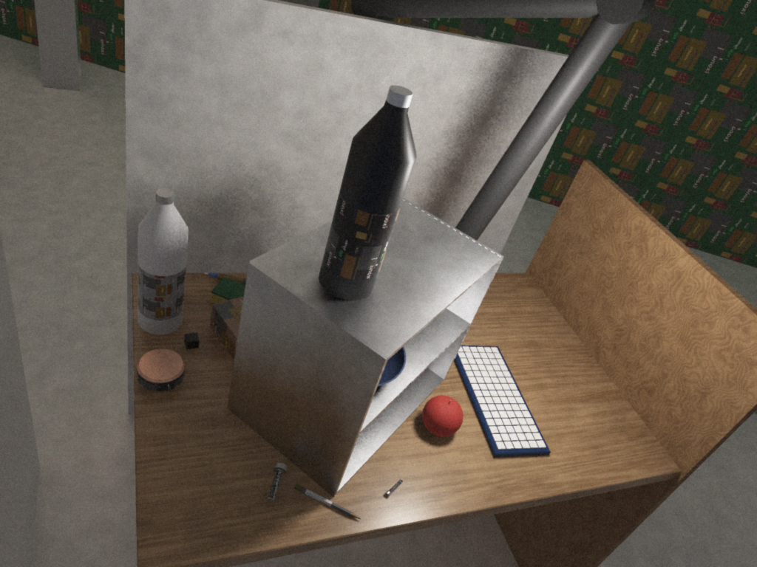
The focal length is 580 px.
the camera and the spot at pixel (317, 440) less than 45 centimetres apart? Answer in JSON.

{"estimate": false}

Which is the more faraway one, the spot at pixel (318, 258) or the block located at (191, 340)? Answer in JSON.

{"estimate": "block located at (191, 340)"}

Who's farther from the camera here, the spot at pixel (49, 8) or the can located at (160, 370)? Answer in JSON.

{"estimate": "spot at pixel (49, 8)"}

